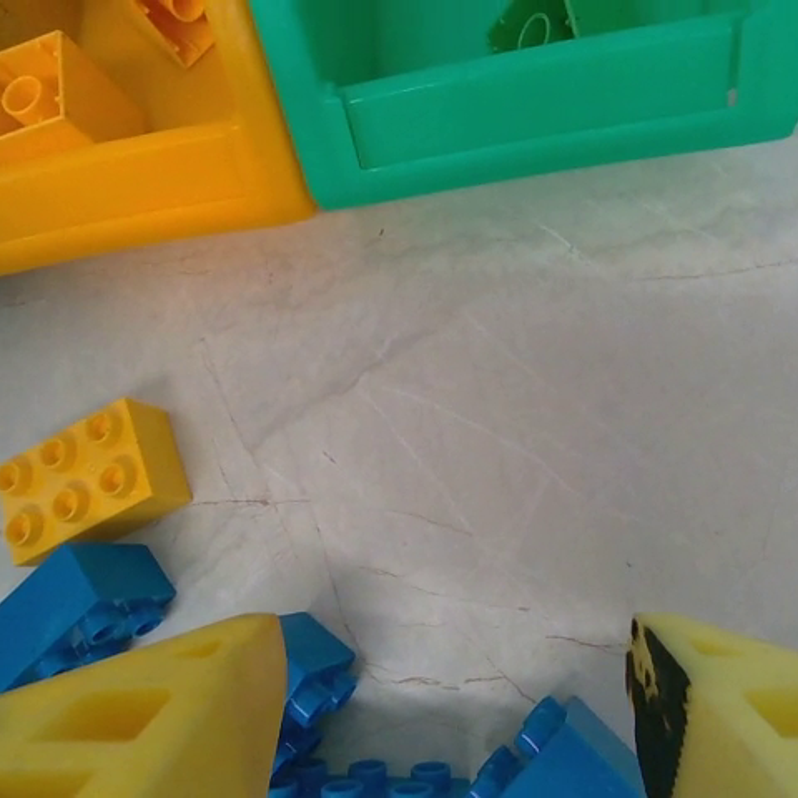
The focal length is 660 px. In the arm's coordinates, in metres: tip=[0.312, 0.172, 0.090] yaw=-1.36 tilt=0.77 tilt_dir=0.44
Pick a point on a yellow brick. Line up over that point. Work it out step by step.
Yellow brick: at (40, 100)
Spot straight below the gripper: (520, 622)
Offset right in the picture ≈ -0.127 m
Offset up in the picture ≈ 0.146 m
Picture right, in the arm's axes = (cos(yaw), sin(yaw)) = (cos(-1.36), sin(-1.36)) = (0.209, -0.978)
Picture up, in the arm's axes = (-sin(yaw), cos(yaw)) = (0.978, 0.209)
Move = offset right × picture right + offset up × picture up = -0.127 × (0.209, -0.978) + 0.146 × (0.978, 0.209) = (0.116, 0.155) m
Target = tip + move = (0.312, 0.172) + (0.116, 0.155) = (0.428, 0.327) m
Distance to move = √(0.116² + 0.155²) = 0.194 m
Lined up to begin with (within 0.02 m)? 0.194 ≥ 0.02, so no
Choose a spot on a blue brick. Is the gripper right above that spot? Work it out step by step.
Blue brick: at (95, 597)
Spot straight below the gripper: (520, 622)
Offset right in the picture ≈ -0.103 m
Offset up in the picture ≈ 0.008 m
Picture right, in the arm's axes = (cos(yaw), sin(yaw)) = (cos(-1.36), sin(-1.36)) = (0.209, -0.978)
Picture up, in the arm's axes = (-sin(yaw), cos(yaw)) = (0.978, 0.209)
Move = offset right × picture right + offset up × picture up = -0.103 × (0.209, -0.978) + 0.008 × (0.978, 0.209) = (-0.014, 0.102) m
Target = tip + move = (0.312, 0.172) + (-0.014, 0.102) = (0.298, 0.274) m
Distance to move = √((-0.014)² + 0.102²) = 0.103 m
Lined up (within 0.02 m)? 0.103 ≥ 0.02, so no
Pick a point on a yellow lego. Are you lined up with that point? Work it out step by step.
Yellow lego: at (107, 474)
Spot straight below the gripper: (520, 622)
Offset right in the picture ≈ -0.111 m
Offset up in the picture ≈ 0.040 m
Picture right, in the arm's axes = (cos(yaw), sin(yaw)) = (cos(-1.36), sin(-1.36)) = (0.209, -0.978)
Picture up, in the arm's axes = (-sin(yaw), cos(yaw)) = (0.978, 0.209)
Move = offset right × picture right + offset up × picture up = -0.111 × (0.209, -0.978) + 0.040 × (0.978, 0.209) = (0.016, 0.117) m
Target = tip + move = (0.312, 0.172) + (0.016, 0.117) = (0.328, 0.289) m
Distance to move = √(0.016² + 0.117²) = 0.118 m
Lined up (within 0.02 m)? 0.118 ≥ 0.02, so no
